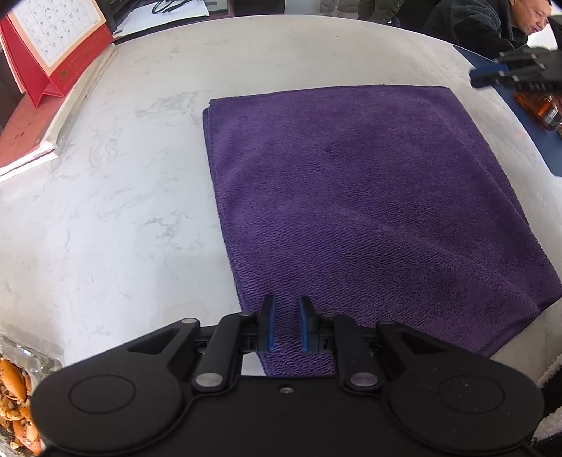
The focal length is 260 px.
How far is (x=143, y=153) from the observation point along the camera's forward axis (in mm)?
217

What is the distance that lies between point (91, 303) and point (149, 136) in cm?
16.9

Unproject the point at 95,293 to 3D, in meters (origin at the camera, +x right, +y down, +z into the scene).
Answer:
(-0.152, 0.043, 0.166)

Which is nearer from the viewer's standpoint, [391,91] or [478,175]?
[478,175]

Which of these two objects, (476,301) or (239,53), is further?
(239,53)

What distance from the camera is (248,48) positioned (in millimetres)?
300

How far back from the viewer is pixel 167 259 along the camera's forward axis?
181mm

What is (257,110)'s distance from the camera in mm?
233

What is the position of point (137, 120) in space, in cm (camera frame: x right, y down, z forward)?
(-16.6, -13.3, 23.5)

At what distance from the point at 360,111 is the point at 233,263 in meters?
0.20

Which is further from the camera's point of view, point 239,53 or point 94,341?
point 239,53

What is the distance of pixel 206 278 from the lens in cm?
17.8

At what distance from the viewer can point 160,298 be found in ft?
0.56

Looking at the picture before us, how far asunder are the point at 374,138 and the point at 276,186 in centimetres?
10.8

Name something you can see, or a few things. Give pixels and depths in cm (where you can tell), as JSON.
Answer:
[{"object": "white marbled desk", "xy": [116, 197], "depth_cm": 19.8}, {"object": "purple towel", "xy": [369, 204], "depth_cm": 20.1}, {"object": "red desk calendar", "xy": [53, 46]}]

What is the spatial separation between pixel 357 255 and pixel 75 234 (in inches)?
9.61

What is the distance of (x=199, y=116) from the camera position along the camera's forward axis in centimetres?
23.8

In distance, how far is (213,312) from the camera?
0.17 meters
